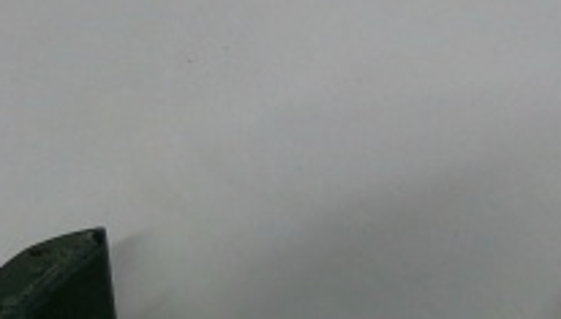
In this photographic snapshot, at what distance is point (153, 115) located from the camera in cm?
12.9

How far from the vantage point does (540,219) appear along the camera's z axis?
0.355 feet

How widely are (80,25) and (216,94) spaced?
0.130 feet

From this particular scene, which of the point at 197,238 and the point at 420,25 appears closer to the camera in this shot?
the point at 197,238

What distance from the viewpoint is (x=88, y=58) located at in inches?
5.50

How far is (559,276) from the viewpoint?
102mm

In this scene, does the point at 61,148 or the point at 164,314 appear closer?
the point at 164,314

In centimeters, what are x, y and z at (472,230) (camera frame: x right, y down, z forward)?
(3.6, 1.3, 10.8)

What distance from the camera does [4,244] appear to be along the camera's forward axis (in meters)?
0.116

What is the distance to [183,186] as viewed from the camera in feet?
0.392

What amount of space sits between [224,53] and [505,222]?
0.233 feet

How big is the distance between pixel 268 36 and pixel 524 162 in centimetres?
6.3

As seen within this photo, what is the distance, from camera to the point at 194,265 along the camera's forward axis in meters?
0.110

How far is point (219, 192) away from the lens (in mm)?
118

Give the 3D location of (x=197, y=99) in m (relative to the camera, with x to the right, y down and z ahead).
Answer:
(-0.017, -0.013, 0.131)

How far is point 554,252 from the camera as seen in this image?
10.5 centimetres

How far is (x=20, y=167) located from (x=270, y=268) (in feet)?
0.187

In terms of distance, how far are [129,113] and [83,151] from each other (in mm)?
13

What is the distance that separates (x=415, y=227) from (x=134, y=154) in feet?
0.193

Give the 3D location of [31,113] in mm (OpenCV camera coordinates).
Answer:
(-53, -10, 133)

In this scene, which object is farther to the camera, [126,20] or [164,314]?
[126,20]
